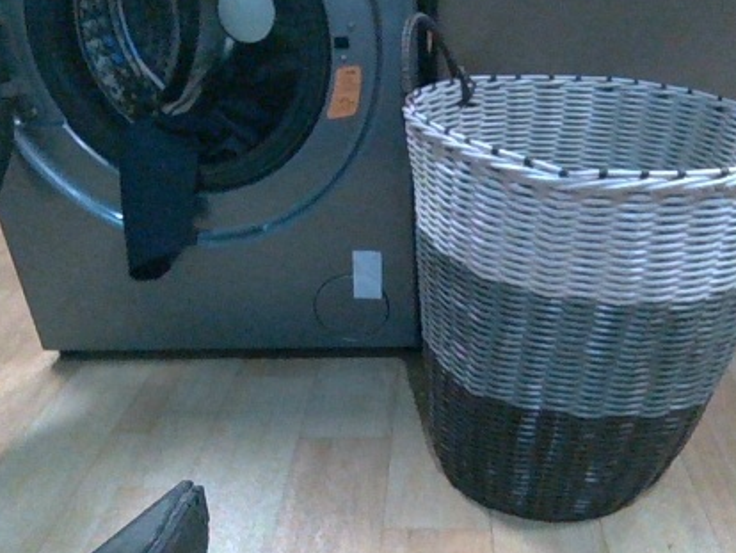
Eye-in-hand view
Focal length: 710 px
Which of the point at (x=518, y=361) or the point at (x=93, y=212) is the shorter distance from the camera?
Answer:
point at (x=518, y=361)
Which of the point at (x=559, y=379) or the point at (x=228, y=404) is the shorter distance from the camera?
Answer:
point at (x=559, y=379)
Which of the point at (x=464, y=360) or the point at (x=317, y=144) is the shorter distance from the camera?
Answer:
point at (x=464, y=360)
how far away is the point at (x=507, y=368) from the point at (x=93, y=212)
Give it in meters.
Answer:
0.651
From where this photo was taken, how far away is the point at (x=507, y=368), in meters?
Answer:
0.712
